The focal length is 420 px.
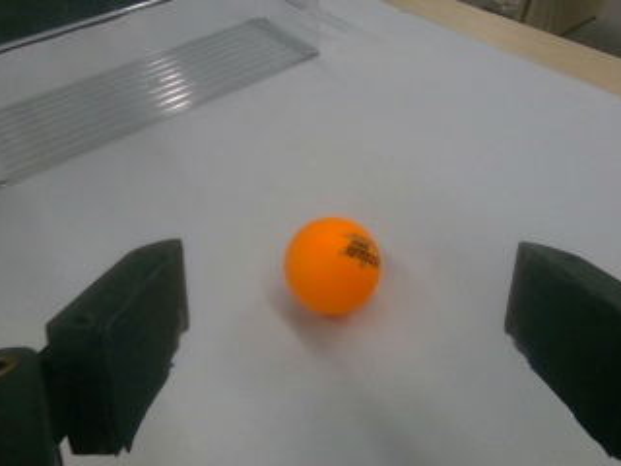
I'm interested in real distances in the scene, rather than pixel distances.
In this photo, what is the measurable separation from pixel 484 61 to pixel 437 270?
207 millimetres

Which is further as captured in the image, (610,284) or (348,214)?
(348,214)

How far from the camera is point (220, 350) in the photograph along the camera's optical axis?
0.580ft

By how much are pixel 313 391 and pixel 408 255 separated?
0.262ft

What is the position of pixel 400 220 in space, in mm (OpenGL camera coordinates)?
(47, 7, -220)

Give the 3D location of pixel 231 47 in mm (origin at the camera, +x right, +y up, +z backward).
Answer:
(-62, 146, -331)

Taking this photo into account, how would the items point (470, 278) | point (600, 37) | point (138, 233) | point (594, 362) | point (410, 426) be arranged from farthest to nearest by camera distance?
point (600, 37)
point (138, 233)
point (470, 278)
point (410, 426)
point (594, 362)

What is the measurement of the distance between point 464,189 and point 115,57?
9.87 inches

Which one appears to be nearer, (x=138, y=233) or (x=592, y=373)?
(x=592, y=373)

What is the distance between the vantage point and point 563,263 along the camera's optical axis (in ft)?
0.278

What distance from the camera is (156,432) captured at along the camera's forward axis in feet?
0.513

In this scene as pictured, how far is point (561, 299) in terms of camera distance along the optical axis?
0.081 m

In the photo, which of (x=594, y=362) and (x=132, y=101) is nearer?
(x=594, y=362)

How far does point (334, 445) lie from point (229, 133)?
0.650ft

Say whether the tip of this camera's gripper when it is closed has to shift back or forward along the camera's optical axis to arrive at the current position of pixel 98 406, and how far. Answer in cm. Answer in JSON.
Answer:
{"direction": "back", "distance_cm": 5.2}

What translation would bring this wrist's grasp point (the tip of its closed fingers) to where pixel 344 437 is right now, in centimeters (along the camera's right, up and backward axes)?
(0.4, -6.6, -4.1)

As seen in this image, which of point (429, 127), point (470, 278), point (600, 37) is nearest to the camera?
point (470, 278)

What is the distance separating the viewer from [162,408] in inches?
6.37

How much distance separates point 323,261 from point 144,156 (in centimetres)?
16.1

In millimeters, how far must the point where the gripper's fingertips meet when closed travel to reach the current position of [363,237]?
53

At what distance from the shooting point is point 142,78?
1.051 feet

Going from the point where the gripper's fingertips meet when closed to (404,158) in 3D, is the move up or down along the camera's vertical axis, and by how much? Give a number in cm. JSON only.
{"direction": "up", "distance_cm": 5.3}

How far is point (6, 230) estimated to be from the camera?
227mm

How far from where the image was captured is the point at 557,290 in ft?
0.269

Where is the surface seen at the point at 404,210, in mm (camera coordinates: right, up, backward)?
(50, 12, -224)

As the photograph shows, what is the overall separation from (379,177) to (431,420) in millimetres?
133

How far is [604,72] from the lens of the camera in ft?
1.114
